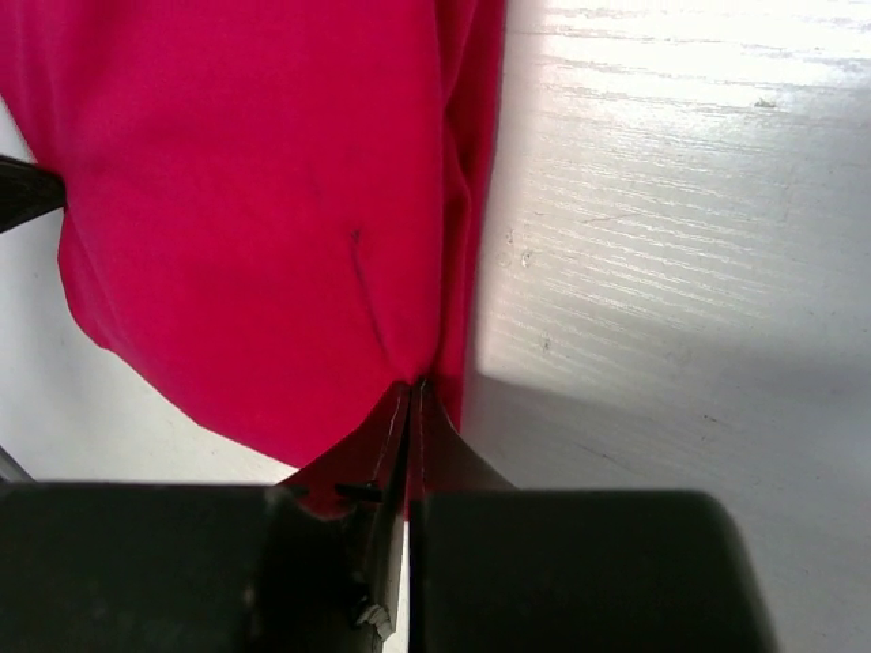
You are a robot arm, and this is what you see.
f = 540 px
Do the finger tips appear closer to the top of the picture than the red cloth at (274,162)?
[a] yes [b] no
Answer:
b
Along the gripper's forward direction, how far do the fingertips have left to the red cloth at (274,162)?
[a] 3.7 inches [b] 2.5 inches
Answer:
b
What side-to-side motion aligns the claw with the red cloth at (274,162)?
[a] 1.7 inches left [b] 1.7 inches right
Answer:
a
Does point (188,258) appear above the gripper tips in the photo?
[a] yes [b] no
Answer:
a
